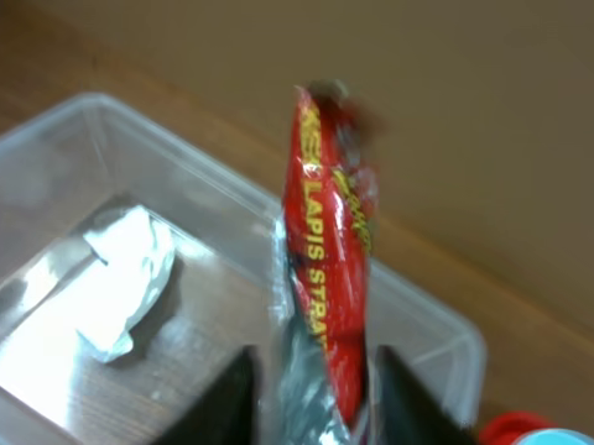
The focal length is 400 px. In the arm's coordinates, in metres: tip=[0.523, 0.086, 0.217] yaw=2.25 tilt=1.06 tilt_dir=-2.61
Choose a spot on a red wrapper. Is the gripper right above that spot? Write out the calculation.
Red wrapper: at (327, 203)
Where the gripper would land: (317, 365)
Offset right in the picture: about -0.006 m, after correcting for the viewing angle (in raw pixels, the point is right of the landing spot)
Offset up in the picture: about 0.024 m
Picture right, in the arm's axes = (cos(yaw), sin(yaw)) = (cos(2.25), sin(2.25)) = (-0.628, 0.778)
Picture up, in the arm's axes = (-sin(yaw), cos(yaw)) = (-0.778, -0.628)
Move = offset right * picture right + offset up * picture up = -0.006 * (-0.628, 0.778) + 0.024 * (-0.778, -0.628) = (-0.015, -0.020) m
New position = tip + move = (0.523, 0.086) + (-0.015, -0.020) = (0.508, 0.066) m
Length of the move = sqrt((-0.015)^2 + (-0.020)^2) = 0.025 m
Lined up (within 0.02 m)? 0.025 >= 0.02, so no
